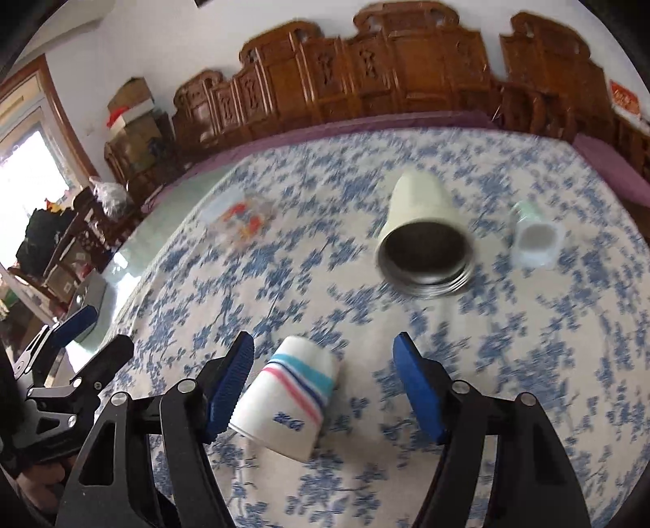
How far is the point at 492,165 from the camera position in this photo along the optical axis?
35.3cm

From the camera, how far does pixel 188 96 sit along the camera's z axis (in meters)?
1.280

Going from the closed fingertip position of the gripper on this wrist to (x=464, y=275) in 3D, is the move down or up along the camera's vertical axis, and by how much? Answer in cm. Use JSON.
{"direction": "up", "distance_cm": 3.5}

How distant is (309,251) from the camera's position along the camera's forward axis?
12.99 inches

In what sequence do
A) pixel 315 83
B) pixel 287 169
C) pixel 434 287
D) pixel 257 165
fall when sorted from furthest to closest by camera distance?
pixel 315 83 > pixel 257 165 > pixel 287 169 > pixel 434 287

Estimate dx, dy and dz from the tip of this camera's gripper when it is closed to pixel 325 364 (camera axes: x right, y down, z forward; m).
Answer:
(0.001, 0.033, 0.055)

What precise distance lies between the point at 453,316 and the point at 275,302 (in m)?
0.194

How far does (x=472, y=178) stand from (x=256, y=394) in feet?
1.382

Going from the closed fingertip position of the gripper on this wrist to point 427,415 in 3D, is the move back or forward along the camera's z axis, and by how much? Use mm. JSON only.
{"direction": "back", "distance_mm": 56}

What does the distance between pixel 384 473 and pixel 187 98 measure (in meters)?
2.120

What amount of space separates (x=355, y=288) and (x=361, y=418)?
137 millimetres

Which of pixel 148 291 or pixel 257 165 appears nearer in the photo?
pixel 148 291

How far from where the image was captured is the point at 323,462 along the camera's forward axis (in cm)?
15.9

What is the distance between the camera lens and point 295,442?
0.135 m

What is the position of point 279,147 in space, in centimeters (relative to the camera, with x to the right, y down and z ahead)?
(-21.7, -62.1, 110.4)

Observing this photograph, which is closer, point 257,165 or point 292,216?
point 292,216

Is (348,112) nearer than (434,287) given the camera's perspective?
No

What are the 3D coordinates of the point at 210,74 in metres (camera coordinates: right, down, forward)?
(-0.747, -1.321, 1.133)

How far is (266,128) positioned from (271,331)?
1.425 metres

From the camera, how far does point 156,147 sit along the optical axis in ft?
4.445

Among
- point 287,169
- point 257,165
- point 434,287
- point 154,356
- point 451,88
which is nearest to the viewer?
point 434,287

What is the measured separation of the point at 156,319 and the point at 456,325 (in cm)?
41.6

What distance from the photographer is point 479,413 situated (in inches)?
2.33

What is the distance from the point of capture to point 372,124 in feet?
3.172

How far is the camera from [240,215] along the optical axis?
13.88 inches

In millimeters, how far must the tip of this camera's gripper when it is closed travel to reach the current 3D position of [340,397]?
97

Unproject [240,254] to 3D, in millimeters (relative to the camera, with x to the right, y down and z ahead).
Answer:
(-130, -31, 376)
